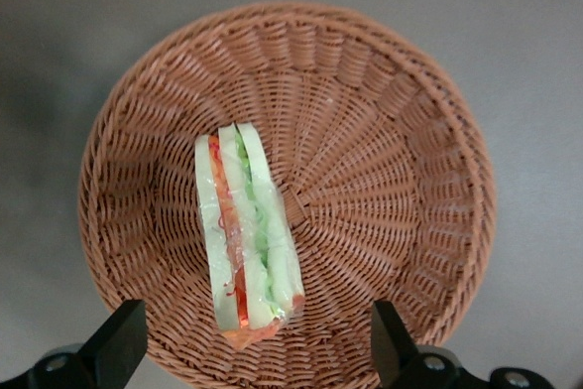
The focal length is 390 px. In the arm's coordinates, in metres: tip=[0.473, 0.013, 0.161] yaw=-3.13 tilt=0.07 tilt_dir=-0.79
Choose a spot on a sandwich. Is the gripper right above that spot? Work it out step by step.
Sandwich: pixel (247, 237)
Spot straight below the gripper: (273, 264)
Offset right in the picture ≈ -0.016 m
Offset up in the picture ≈ 0.012 m
Picture right, in the arm's axes = (cos(yaw), sin(yaw)) = (cos(-3.13), sin(-3.13)) = (-1.000, -0.012)
Picture up, in the arm's axes = (-sin(yaw), cos(yaw)) = (0.012, -1.000)
Move = offset right * picture right + offset up * picture up = -0.016 * (-1.000, -0.012) + 0.012 * (0.012, -1.000) = (0.016, -0.012) m
Goal = tip + move = (0.473, 0.013) + (0.016, -0.012) = (0.489, 0.001) m
Distance to move = sqrt(0.016^2 + (-0.012)^2) = 0.02000 m
Lined up (within 0.02 m)? 0.02000 >= 0.02, so no
